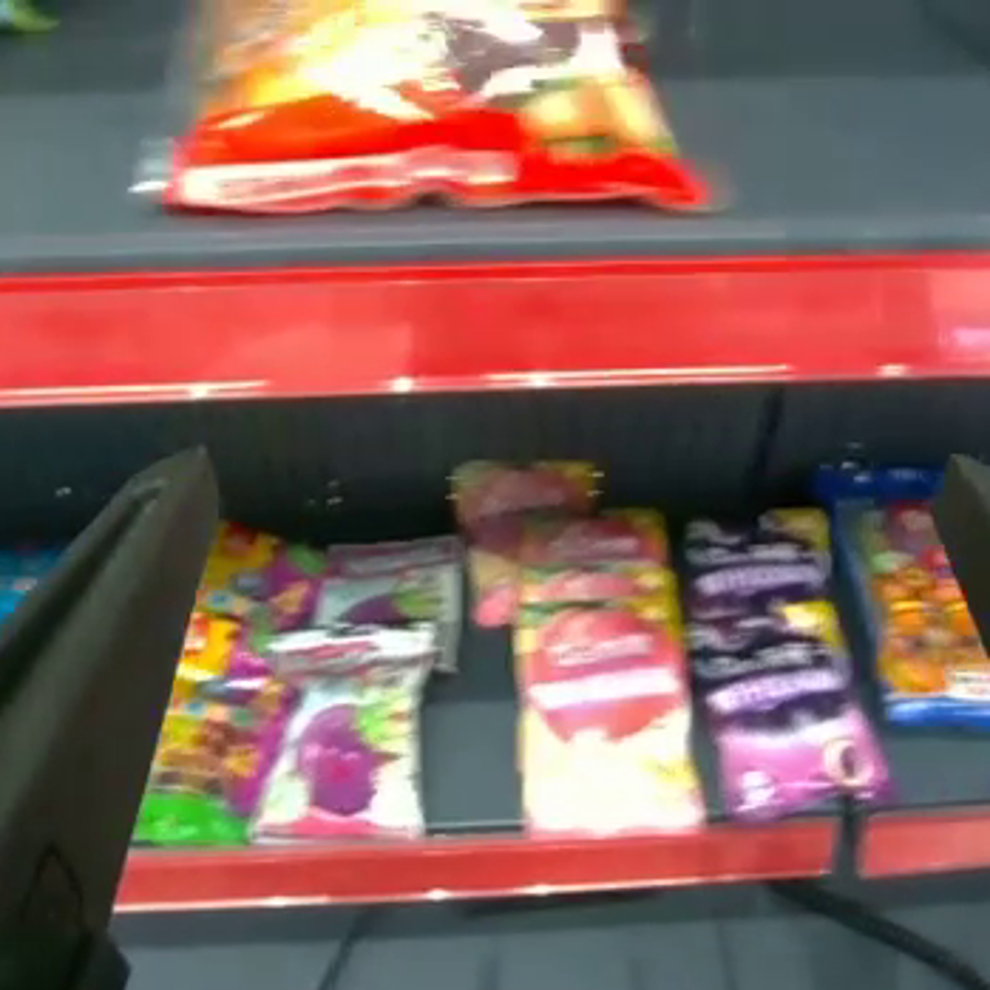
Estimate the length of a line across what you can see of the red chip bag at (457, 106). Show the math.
True size ~ 15.1 cm
Edge pixels: (199, 106), (656, 106)
Size in the image = 656 - 199 = 457 px
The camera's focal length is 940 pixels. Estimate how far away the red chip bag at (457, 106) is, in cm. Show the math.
Distance = focal length * true size / size in the image = 940 * 15.1 / 457 = 31.1 cm
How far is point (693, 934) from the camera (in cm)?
92.1
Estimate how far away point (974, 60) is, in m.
0.41
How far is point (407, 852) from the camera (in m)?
0.58
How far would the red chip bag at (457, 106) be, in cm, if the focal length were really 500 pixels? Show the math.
Distance = focal length * true size / size in the image = 500 * 15.1 / 457 = 16.5 cm
